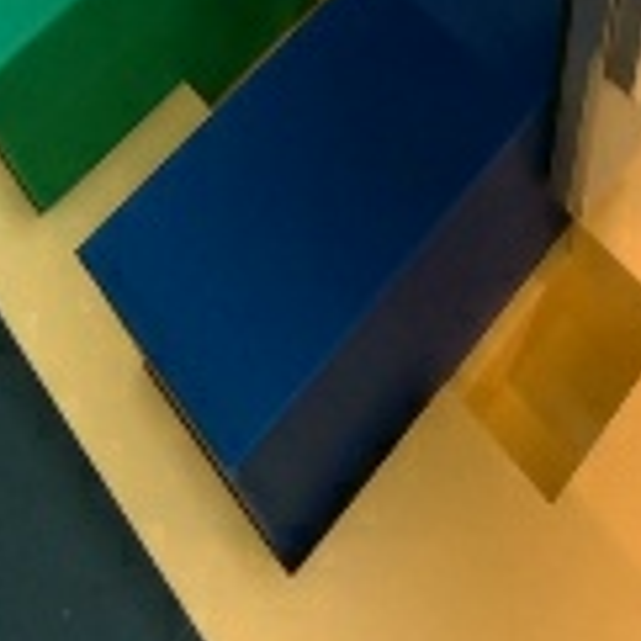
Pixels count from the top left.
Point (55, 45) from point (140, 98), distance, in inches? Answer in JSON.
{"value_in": 0.8}

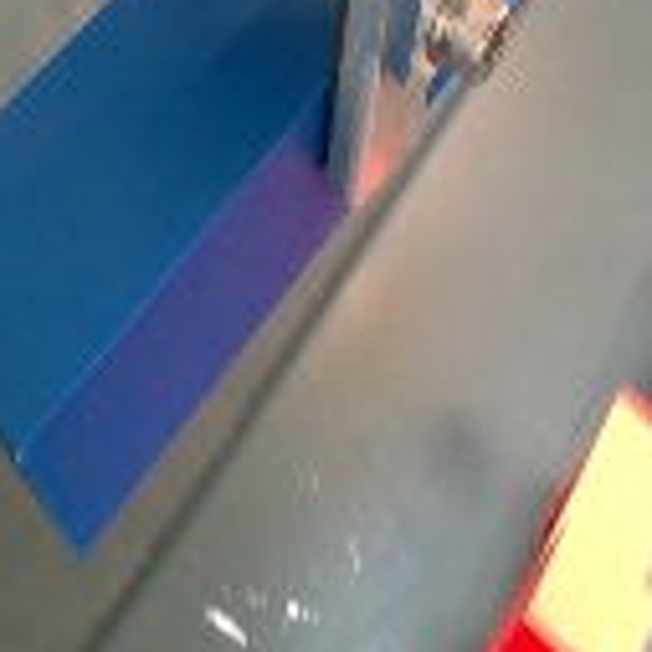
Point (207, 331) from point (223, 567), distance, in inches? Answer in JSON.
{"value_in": 8.6}

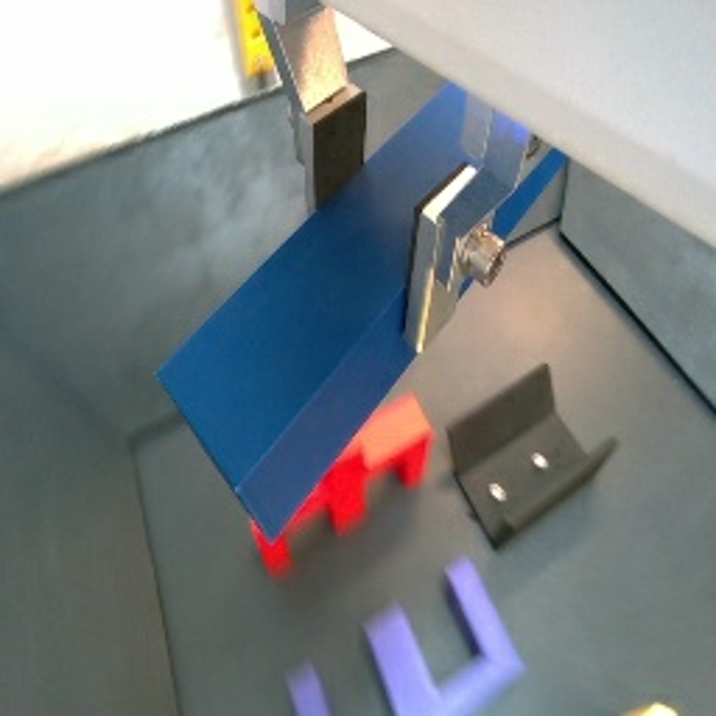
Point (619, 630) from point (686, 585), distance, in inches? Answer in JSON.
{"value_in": 2.8}

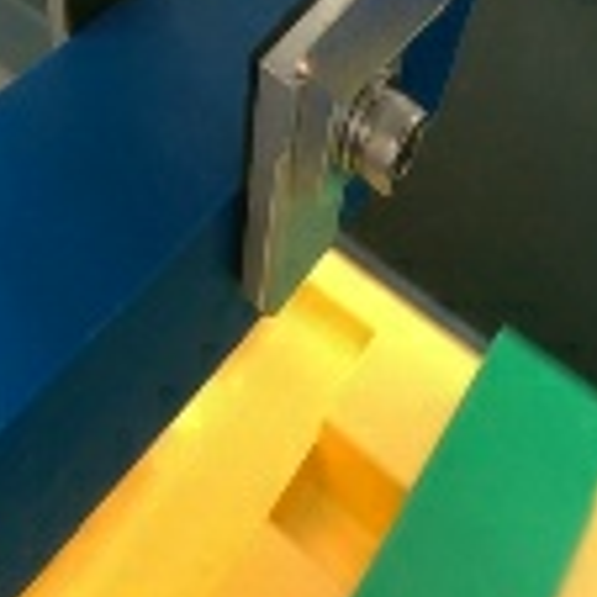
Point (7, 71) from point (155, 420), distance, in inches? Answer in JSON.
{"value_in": 11.9}

